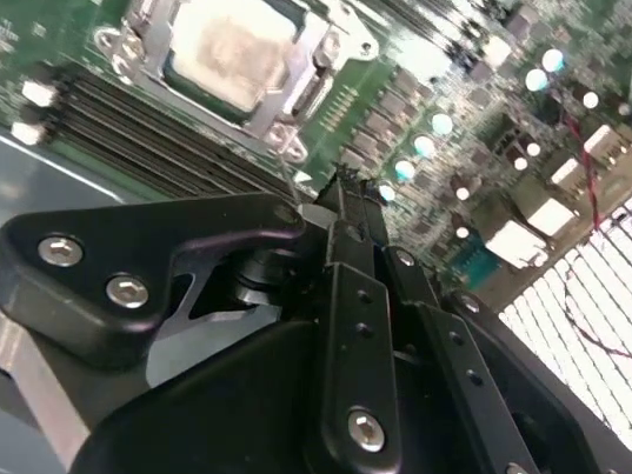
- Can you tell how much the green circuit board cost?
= No, I can't tell its price from the photo.
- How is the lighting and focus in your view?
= Bright with glare, slightly blurry
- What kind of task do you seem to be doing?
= Working on a computer motherboard
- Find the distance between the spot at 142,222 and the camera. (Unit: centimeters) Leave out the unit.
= 8
